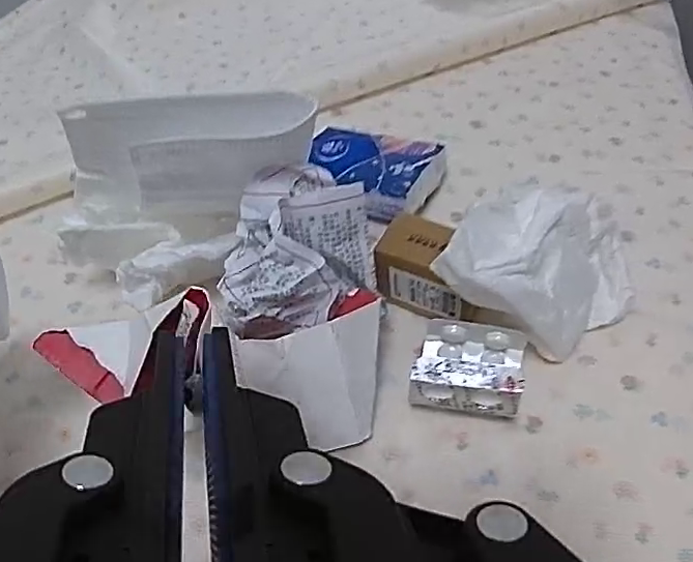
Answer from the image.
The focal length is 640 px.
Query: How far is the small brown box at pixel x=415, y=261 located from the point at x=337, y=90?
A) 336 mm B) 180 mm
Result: B) 180 mm
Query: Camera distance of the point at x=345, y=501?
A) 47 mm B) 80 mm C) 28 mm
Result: B) 80 mm
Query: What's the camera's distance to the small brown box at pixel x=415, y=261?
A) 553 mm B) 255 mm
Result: B) 255 mm
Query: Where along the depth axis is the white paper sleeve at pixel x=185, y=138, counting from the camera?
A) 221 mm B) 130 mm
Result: A) 221 mm
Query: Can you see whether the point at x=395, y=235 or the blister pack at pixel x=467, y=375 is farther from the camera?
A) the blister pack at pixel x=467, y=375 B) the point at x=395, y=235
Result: B) the point at x=395, y=235
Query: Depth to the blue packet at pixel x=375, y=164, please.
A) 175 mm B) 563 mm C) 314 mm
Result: C) 314 mm
